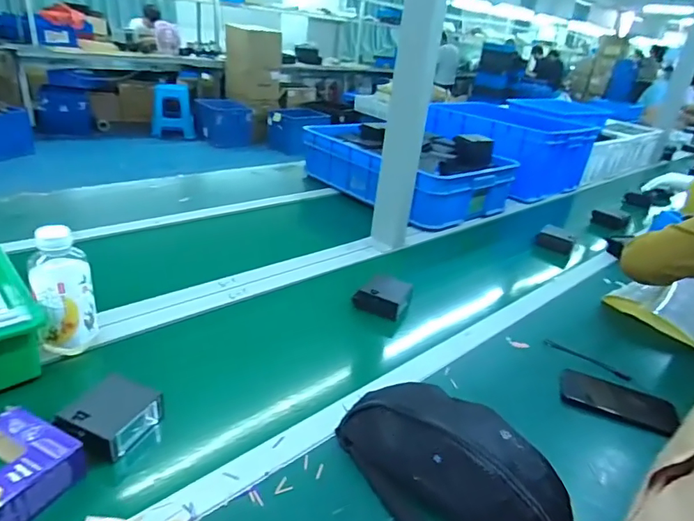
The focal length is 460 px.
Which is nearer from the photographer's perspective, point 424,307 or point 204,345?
point 204,345

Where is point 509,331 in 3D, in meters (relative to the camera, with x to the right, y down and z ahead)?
(0.291, 0.128, 0.831)

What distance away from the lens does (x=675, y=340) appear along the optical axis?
84.9 cm

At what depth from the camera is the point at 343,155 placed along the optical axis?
1393 mm

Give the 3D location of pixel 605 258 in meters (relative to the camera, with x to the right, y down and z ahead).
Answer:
(0.666, -0.006, 1.190)

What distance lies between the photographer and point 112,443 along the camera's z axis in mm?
519

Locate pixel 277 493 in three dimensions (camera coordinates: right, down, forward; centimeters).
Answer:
(-7.6, 25.6, 50.8)

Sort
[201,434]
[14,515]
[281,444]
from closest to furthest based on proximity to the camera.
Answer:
[14,515] → [281,444] → [201,434]

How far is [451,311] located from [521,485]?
1159mm

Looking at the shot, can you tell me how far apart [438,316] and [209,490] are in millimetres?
1197

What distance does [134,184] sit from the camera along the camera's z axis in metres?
1.306

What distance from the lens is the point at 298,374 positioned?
4.332 ft

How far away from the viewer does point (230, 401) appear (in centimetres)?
133.6

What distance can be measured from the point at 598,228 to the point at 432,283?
0.536 metres

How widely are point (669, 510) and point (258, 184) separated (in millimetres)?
1404

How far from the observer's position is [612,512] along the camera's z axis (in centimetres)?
51.2

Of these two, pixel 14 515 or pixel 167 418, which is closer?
pixel 14 515

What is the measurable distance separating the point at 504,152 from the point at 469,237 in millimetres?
380

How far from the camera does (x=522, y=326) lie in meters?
0.856

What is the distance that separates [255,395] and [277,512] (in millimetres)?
903

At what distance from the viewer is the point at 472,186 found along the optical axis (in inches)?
49.59

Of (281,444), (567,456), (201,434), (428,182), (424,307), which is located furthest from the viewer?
(424,307)
